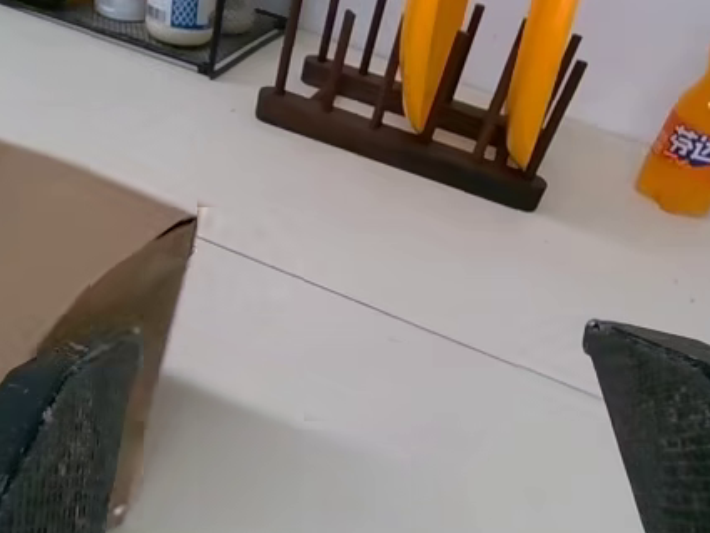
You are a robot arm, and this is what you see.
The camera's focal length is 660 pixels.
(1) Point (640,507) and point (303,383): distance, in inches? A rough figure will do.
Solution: Approx. 8 inches
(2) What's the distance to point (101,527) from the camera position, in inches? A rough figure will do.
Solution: Approx. 3 inches
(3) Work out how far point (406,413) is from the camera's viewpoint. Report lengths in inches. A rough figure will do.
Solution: Approx. 11 inches
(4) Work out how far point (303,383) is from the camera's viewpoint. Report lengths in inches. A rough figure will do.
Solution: Approx. 11 inches
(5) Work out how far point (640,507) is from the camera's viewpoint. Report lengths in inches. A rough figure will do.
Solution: Approx. 4 inches
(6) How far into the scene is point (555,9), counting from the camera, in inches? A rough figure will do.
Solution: Approx. 16 inches
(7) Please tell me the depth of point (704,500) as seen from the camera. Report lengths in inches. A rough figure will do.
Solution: Approx. 3 inches
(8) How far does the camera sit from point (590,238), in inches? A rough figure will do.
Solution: Approx. 18 inches
